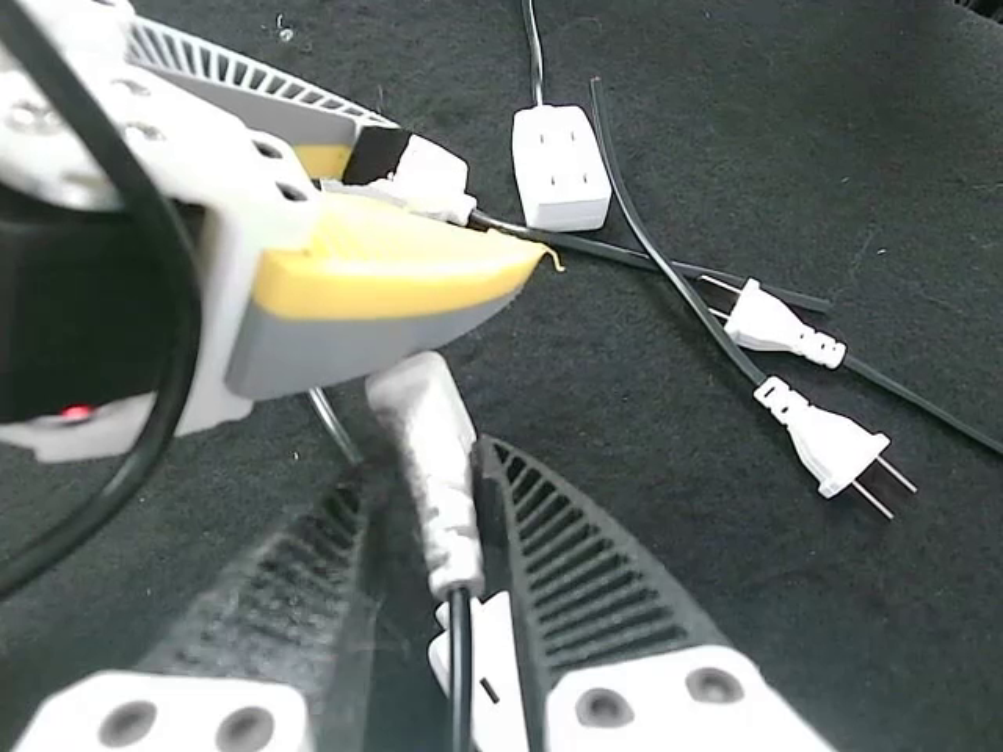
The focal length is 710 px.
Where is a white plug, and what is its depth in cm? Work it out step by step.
Pixel: (760, 321)
Edges: (750, 348), (783, 303)
Span in pixels = sqrt((783 - 750)**2 + (348 - 303)**2) = 56 px
Physical span ~ 1.9 cm
Depth = focal length * physical span / span in pixels = 710 * 1.9 / 56 = 24.1 cm
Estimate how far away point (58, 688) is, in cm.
18.0
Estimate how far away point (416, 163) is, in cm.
25.2
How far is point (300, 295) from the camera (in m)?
0.094
